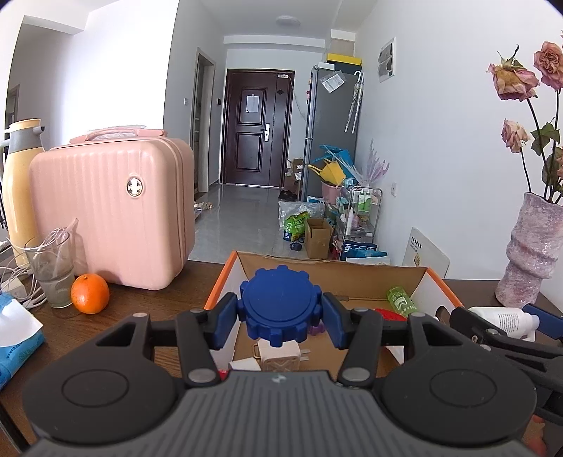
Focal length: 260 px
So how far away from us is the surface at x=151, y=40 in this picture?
188.6 centimetres
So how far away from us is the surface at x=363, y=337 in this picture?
8.1 centimetres
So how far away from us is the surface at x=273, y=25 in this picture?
299.6 centimetres
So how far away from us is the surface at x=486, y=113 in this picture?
70.0 centimetres
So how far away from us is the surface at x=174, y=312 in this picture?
35.1 centimetres
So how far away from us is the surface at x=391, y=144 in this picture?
173.7 centimetres
